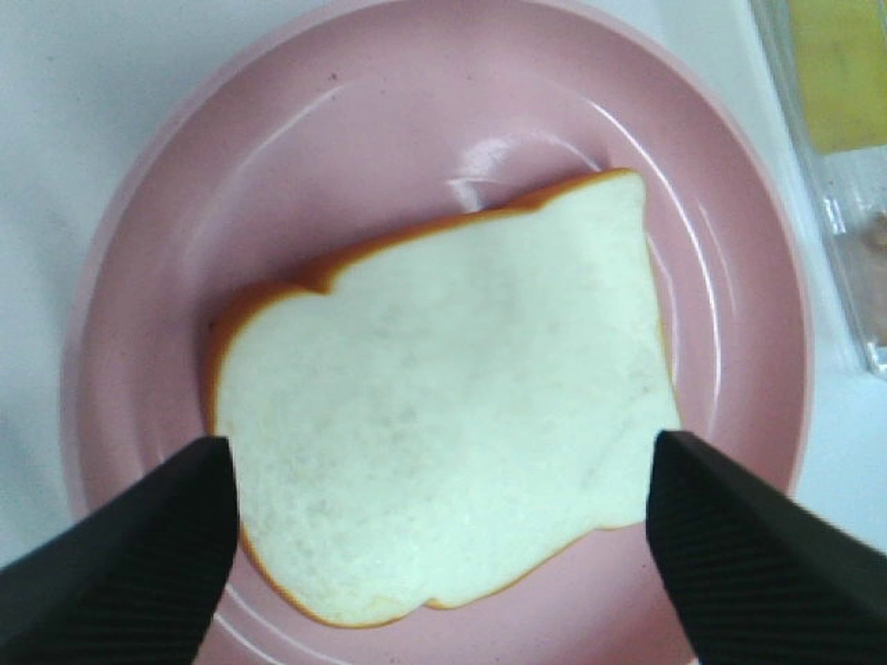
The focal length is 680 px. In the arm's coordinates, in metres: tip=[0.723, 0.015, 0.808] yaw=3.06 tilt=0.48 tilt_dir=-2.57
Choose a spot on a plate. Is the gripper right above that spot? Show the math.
Plate: at (370, 118)
Where the gripper would land: (357, 415)
Offset right in the picture ≈ 0.009 m
Offset up in the picture ≈ 0.075 m
Picture right, in the arm's axes = (cos(yaw), sin(yaw)) = (cos(3.06), sin(3.06)) = (-0.997, 0.082)
Picture up, in the arm's axes = (-sin(yaw), cos(yaw)) = (-0.082, -0.997)
Move = offset right * picture right + offset up * picture up = 0.009 * (-0.997, 0.082) + 0.075 * (-0.082, -0.997) = (-0.015, -0.074) m
Target = tip + move = (0.723, 0.015) + (-0.015, -0.074) = (0.708, -0.059) m
Distance to move = sqrt((-0.015)^2 + (-0.074)^2) = 0.076 m
Lined up (within 0.02 m)? 0.076 >= 0.02, so no
